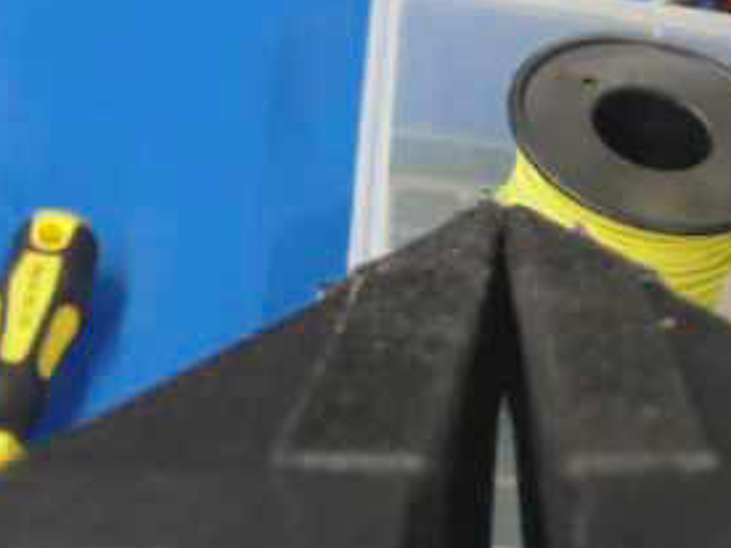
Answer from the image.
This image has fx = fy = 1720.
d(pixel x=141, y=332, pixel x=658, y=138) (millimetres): 156
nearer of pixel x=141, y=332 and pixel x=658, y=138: pixel x=658, y=138
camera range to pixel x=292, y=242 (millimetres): 504
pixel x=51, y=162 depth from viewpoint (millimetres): 525
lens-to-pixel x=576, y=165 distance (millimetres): 381
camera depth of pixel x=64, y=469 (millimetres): 97
